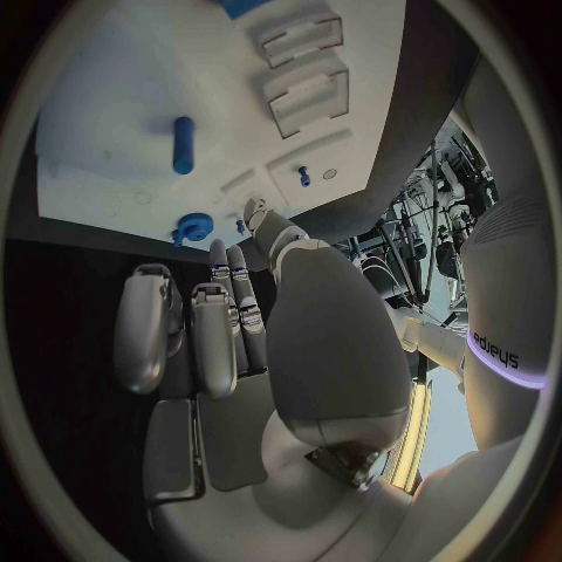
Q1. Is a cylinder in the frame? Format: JSON
A1. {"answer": true}

Q2. Could you estimate how far the surface at [182, 262] is from the camera in inches? A rough figure will do. Format: JSON
A2. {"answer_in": 16}

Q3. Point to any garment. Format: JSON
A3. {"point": null}

Q4. Where in the image can you see a small peg? Format: JSON
A4. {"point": [305, 176]}

